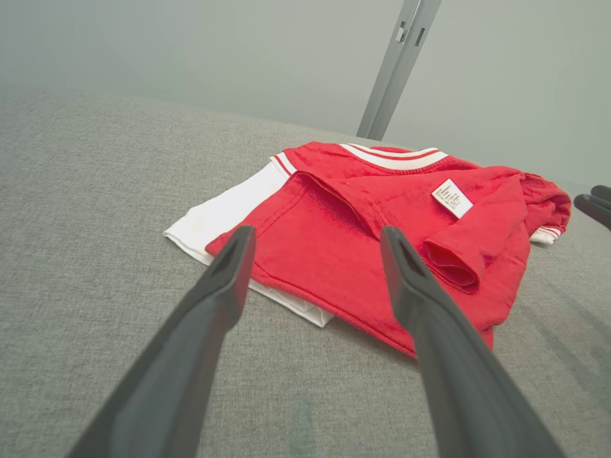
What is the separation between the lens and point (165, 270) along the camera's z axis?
18.8cm

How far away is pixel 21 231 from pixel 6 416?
0.109 meters

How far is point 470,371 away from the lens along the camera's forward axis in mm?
61

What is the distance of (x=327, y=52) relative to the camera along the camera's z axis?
2.032 ft

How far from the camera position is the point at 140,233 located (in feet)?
0.670

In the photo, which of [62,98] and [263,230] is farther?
[62,98]

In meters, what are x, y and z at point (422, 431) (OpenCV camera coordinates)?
(0.061, 0.105, 0.161)

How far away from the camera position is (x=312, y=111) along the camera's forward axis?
0.697 metres

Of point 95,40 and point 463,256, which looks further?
point 95,40

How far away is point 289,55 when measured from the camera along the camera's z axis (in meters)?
0.614

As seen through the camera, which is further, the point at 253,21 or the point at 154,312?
the point at 253,21

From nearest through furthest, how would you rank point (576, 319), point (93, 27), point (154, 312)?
point (154, 312) < point (576, 319) < point (93, 27)

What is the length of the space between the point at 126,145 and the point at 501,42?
2.538ft

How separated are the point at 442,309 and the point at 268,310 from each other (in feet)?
0.422

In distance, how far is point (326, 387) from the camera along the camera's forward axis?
164 millimetres

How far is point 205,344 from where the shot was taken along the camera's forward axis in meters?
0.071

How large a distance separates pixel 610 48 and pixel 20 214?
110.4 centimetres

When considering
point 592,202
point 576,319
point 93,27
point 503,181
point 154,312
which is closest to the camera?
point 154,312

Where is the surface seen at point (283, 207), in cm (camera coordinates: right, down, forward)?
(-1.7, -1.7, 24.2)

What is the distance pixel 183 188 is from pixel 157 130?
10.5 centimetres

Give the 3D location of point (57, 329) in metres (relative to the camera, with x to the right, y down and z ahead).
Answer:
(-0.122, 0.050, 0.151)

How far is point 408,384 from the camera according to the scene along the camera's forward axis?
6.90 inches

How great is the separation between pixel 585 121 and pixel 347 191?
94.0cm
